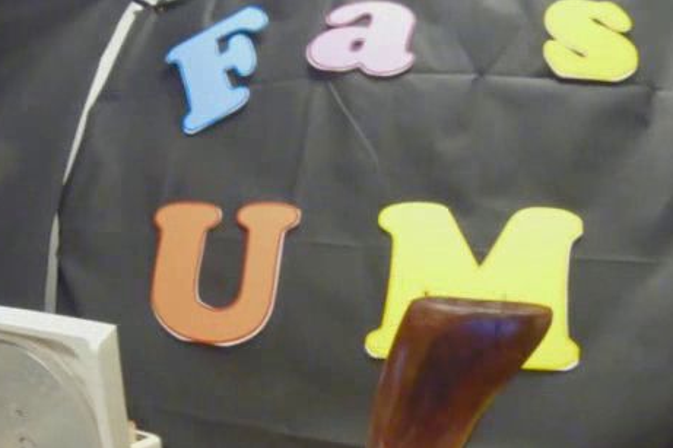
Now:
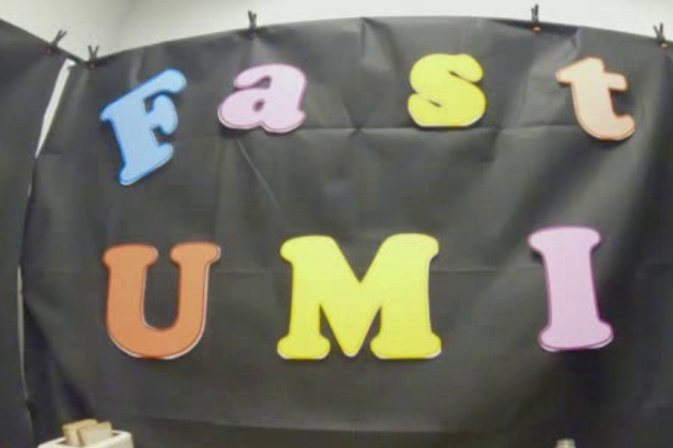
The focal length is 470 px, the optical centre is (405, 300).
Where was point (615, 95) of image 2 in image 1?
out of view
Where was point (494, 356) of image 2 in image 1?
[643, 373]
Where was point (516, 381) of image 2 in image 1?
[666, 407]
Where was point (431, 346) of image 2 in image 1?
[567, 355]
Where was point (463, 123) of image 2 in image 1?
[612, 77]
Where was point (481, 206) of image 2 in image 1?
[635, 180]
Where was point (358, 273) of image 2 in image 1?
[477, 253]
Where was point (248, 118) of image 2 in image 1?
[344, 59]
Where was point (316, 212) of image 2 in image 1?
[426, 173]
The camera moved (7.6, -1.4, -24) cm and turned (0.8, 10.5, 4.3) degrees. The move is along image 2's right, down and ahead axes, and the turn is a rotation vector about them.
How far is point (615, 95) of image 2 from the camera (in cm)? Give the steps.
In image 1: out of view, so can't triangulate
Estimated depth ≈ 102.8 cm
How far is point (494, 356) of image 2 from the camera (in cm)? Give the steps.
In image 1: (643, 373)
Lens distortion: too large to triangulate
Estimated depth ≈ 96.8 cm
